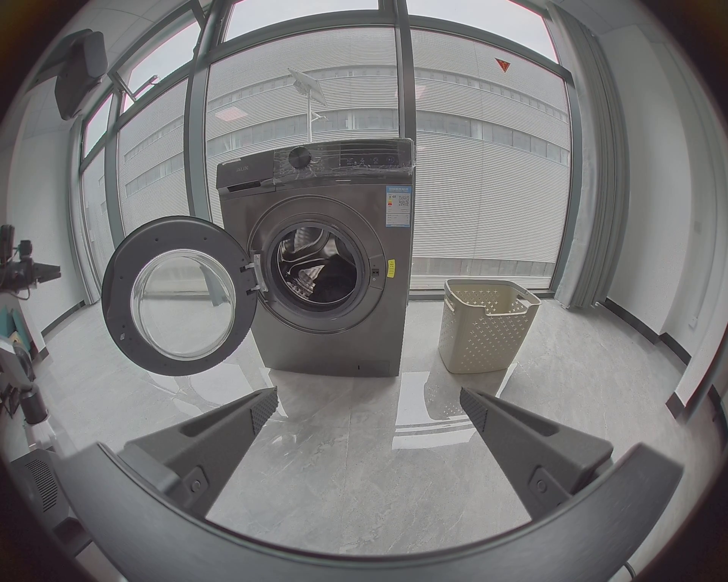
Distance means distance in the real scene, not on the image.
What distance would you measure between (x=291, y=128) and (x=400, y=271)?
120.2 centimetres

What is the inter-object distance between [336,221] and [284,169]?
8.06 inches

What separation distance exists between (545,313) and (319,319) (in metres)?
1.593

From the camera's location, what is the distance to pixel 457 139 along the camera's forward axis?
37.63 inches

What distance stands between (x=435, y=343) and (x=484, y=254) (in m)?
0.798

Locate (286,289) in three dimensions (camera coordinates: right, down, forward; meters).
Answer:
(-0.272, -0.006, 0.662)

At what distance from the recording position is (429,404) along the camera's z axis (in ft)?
2.116

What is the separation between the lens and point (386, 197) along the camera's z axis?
1.593 feet

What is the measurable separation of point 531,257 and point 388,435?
1634 mm

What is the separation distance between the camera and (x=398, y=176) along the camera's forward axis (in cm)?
45.7

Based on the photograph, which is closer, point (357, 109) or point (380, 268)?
point (380, 268)

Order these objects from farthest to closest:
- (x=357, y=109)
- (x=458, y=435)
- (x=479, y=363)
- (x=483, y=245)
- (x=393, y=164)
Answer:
1. (x=483, y=245)
2. (x=357, y=109)
3. (x=479, y=363)
4. (x=458, y=435)
5. (x=393, y=164)

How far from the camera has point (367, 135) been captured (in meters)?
1.010

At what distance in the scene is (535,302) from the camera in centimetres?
64.6

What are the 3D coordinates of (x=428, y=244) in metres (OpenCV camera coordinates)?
(0.428, -0.311, 1.259)

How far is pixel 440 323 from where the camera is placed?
1127 mm

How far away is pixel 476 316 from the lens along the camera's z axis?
62.9 centimetres

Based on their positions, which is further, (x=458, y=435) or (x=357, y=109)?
(x=357, y=109)

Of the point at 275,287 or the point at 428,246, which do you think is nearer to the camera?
the point at 275,287

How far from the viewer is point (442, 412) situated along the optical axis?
0.609m

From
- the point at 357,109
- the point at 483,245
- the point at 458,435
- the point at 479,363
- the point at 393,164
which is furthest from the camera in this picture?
the point at 483,245

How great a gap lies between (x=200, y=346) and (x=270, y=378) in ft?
1.218

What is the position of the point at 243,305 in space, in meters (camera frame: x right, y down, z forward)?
(-0.376, 0.047, 0.554)
